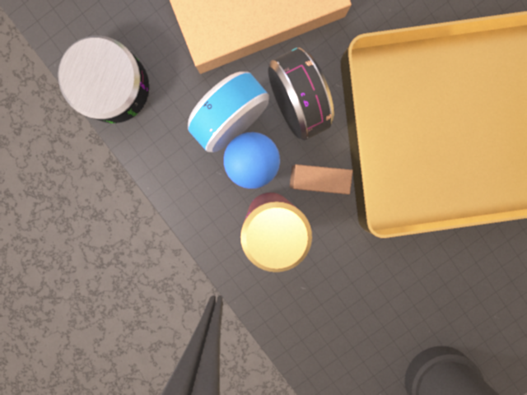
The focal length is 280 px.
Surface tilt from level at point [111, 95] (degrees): 0
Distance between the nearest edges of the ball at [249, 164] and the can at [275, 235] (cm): 0.9
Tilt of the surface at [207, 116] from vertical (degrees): 64
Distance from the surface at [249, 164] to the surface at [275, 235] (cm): 9.4
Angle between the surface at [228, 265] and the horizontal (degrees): 0
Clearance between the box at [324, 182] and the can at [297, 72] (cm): 2.6
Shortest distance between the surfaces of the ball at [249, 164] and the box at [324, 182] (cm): 1.7
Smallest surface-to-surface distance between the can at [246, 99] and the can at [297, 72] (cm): 1.1
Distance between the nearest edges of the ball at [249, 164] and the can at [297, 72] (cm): 2.5
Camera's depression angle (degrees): 86
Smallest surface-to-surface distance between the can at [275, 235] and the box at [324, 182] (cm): 1.3
